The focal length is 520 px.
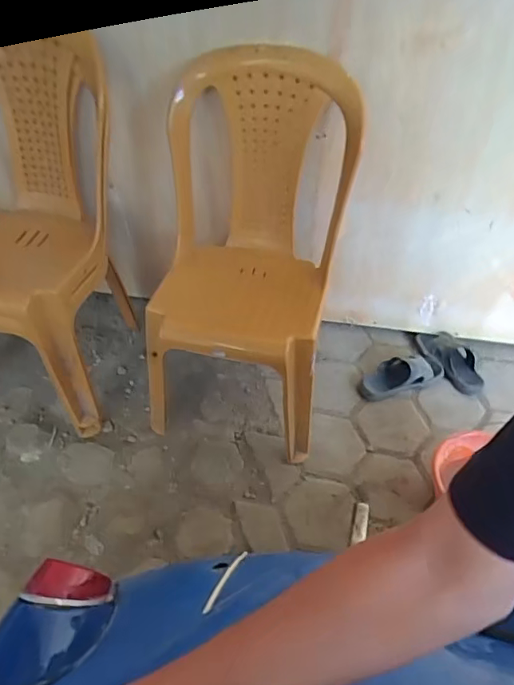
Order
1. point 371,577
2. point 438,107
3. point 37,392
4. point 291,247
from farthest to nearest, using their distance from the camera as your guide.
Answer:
point 37,392 > point 291,247 > point 438,107 > point 371,577

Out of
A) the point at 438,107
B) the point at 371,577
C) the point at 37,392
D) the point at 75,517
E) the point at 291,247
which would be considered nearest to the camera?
the point at 371,577

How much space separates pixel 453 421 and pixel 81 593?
3.766 feet

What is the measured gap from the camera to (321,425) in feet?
4.777

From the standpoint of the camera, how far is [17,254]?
121.5 centimetres

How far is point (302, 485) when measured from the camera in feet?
4.442

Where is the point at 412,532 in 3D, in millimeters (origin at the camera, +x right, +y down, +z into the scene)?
(99, 121, 330)

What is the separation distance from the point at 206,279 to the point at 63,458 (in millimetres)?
599

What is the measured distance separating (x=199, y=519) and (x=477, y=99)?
1131 mm

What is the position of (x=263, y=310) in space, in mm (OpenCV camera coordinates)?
(16, -79, 1260)

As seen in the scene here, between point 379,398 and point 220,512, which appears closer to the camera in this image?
point 220,512

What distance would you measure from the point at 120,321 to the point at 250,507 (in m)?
0.784

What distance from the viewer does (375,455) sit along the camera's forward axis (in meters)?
1.409

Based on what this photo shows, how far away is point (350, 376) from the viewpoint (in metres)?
1.553

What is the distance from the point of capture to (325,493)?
4.411 feet

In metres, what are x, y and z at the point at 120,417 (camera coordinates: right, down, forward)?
(-0.392, 0.216, 1.483)

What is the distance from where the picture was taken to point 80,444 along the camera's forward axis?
1.386 meters

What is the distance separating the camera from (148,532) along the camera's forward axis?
123.8cm

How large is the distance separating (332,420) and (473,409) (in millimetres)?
412

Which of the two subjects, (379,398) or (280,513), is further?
(379,398)

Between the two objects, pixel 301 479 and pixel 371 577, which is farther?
pixel 301 479

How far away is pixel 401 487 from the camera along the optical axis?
4.379 ft

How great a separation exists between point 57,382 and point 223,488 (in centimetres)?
49.8
